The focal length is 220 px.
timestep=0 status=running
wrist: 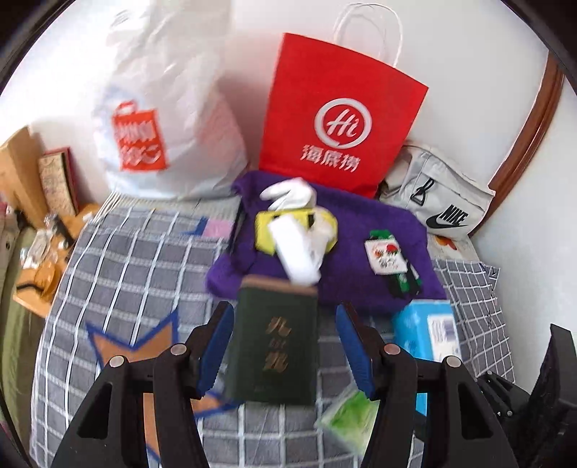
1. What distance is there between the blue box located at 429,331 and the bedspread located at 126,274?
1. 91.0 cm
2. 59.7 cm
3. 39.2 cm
3
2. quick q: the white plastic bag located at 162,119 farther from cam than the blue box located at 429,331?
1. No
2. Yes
1
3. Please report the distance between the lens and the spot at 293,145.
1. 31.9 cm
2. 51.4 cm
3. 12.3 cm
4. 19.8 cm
1
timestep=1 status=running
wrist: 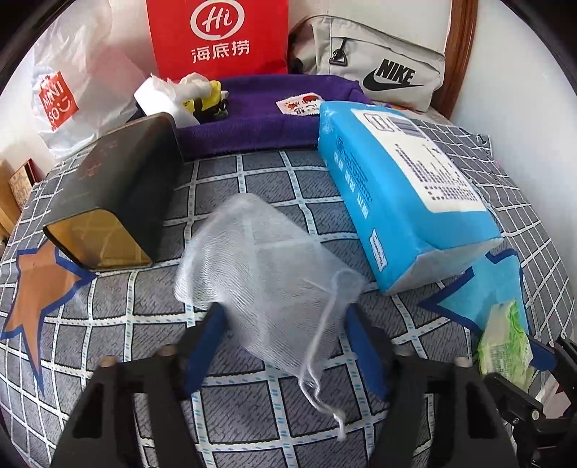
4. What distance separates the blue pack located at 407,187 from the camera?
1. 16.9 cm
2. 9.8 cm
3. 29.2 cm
2
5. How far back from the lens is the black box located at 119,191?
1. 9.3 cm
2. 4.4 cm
1
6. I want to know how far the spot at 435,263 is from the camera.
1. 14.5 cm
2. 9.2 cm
2
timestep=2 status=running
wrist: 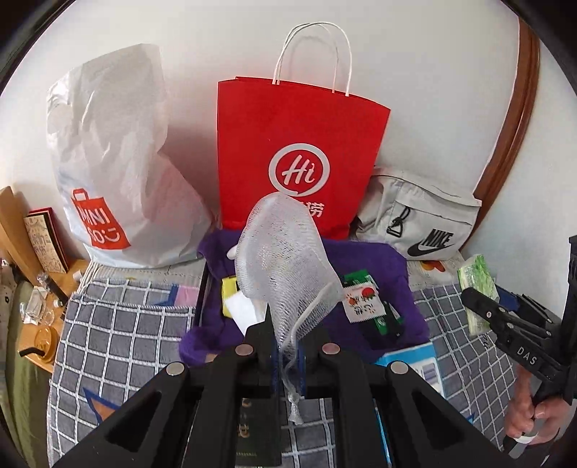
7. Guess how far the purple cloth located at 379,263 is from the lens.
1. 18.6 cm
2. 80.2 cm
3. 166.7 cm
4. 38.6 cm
4
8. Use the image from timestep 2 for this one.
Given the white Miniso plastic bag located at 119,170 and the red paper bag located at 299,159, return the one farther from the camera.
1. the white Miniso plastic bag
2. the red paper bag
2
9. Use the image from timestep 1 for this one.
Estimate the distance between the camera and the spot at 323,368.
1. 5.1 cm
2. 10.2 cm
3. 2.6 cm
2
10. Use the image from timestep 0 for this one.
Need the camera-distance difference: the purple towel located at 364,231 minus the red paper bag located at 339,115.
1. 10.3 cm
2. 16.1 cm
1
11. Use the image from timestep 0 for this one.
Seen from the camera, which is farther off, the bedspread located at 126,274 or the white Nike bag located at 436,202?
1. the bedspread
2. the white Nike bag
2
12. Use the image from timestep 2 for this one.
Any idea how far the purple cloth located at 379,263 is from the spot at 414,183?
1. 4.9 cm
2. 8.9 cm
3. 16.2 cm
3
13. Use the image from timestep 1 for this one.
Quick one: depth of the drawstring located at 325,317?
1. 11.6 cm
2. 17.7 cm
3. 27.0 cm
1
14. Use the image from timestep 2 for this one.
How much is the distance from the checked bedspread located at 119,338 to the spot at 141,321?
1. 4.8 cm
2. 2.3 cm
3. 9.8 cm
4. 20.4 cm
1
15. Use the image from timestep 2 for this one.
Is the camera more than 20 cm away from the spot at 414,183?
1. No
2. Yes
2
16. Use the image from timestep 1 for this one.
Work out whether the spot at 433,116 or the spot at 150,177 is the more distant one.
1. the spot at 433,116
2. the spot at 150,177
1
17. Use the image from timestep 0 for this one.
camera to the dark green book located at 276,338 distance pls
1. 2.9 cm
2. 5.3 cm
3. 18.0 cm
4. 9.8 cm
3
